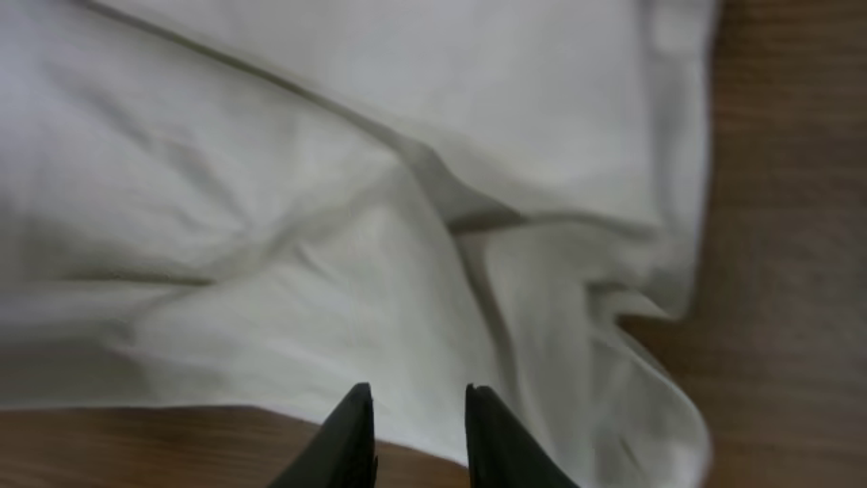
**Question:** Estimate how far from the lens the white cloth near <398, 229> is. Answer in millimeters.
**Answer:** 168 millimeters

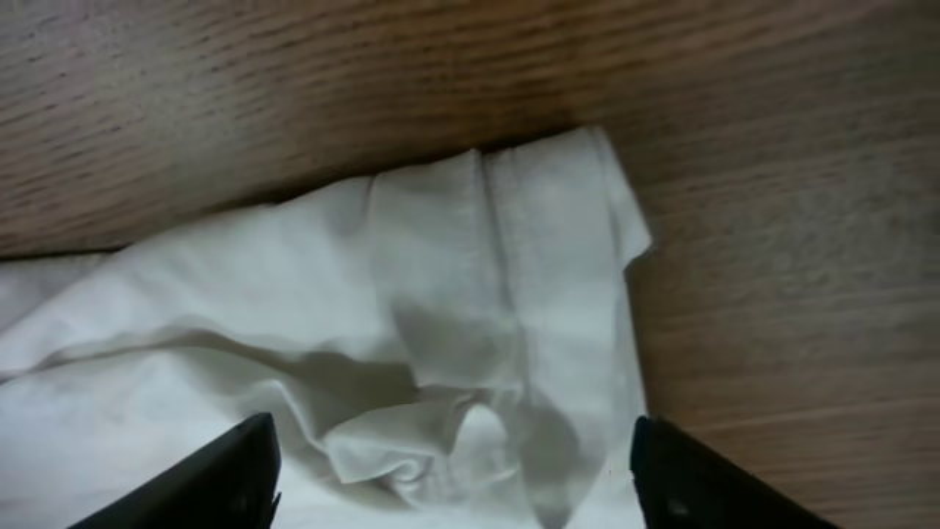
**Question:** Estimate how far from the lens the white cloth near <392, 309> is. Answer in millimeters.
**Answer:** 135 millimeters

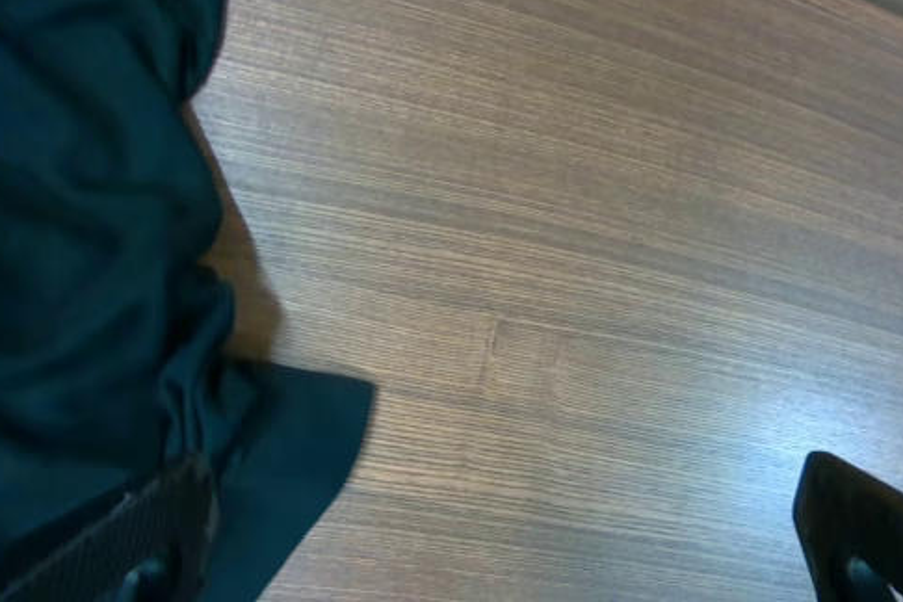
**Question:** Estimate how far from the lens the black garment near <77, 385> is. Answer in millimeters.
**Answer:** 241 millimeters

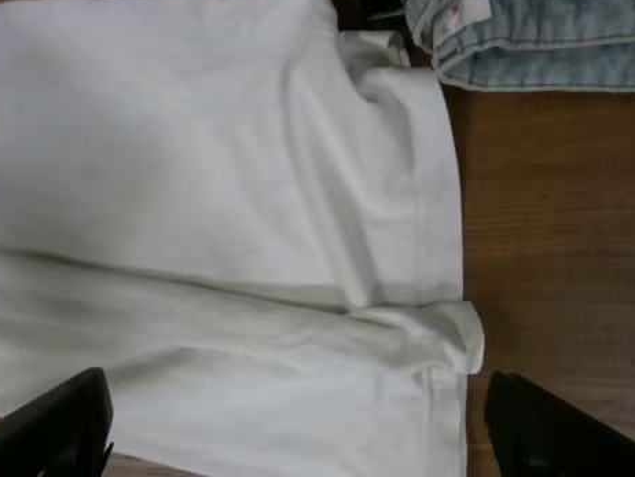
**Question:** Estimate how far from the lens the white cloth near <191, 142> is. Answer in millimeters.
**Answer:** 300 millimeters

